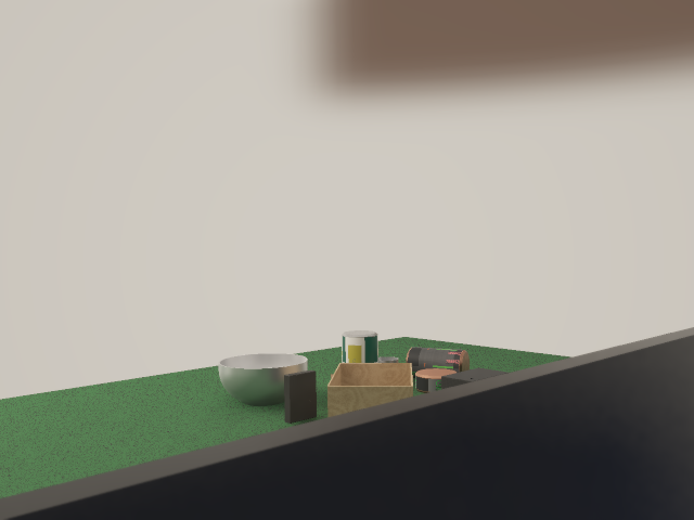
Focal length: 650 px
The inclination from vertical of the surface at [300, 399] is 0 degrees.
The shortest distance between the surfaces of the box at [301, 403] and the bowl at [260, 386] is 0.062 m.
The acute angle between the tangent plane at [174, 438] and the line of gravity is 90 degrees.
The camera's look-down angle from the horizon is 1 degree.
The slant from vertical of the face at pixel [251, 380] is 9 degrees.
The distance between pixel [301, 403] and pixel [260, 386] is 0.099 m.
